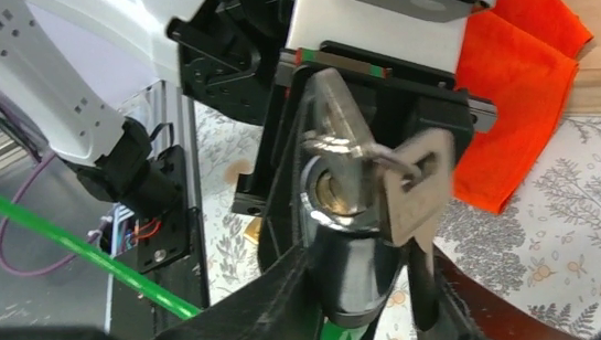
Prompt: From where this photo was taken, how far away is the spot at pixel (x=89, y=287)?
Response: roughly 63.4cm

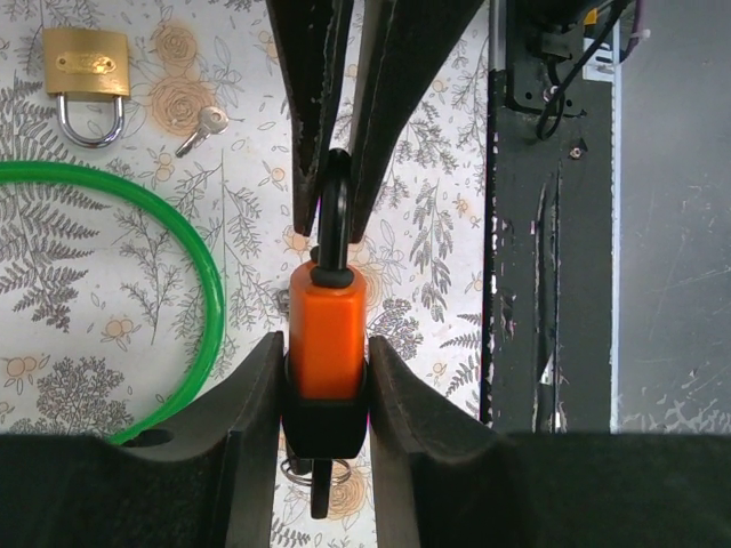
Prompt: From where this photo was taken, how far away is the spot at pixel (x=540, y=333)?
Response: roughly 41.5cm

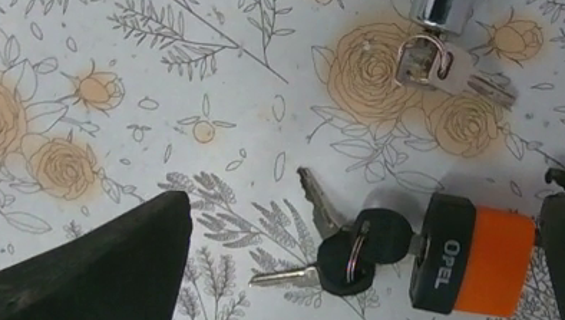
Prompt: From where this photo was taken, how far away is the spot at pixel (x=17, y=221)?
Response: roughly 29.3cm

